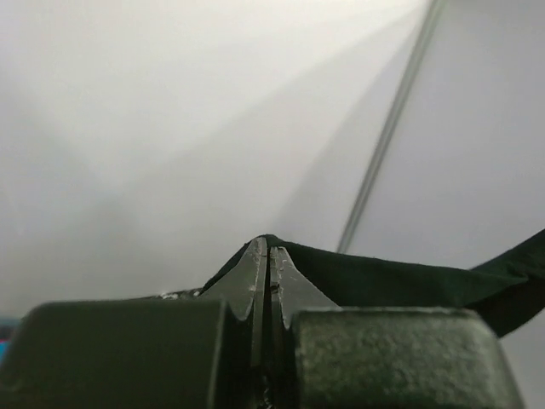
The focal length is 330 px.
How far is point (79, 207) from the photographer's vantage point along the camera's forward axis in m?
0.70

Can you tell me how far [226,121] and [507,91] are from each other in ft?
2.25

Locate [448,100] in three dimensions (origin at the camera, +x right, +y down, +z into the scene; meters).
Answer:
(0.489, -0.301, 0.921)

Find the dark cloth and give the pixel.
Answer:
[409, 281]

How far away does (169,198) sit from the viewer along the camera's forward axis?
800 mm

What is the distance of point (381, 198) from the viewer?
111.0cm

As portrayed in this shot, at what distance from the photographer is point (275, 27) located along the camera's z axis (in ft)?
2.39

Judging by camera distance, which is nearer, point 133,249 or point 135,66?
point 135,66

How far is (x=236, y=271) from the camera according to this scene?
0.343 ft

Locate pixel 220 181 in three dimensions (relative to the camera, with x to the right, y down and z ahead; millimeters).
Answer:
(-137, -68, 848)

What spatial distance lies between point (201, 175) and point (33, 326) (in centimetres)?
80.2

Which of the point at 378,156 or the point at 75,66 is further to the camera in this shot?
the point at 378,156

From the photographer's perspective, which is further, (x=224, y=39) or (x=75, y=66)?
(x=224, y=39)

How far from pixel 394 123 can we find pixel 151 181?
762mm

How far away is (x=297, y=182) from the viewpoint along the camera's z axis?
38.95 inches

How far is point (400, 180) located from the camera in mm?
1051

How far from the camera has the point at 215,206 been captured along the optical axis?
2.887 feet

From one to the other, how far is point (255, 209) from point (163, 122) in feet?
1.18
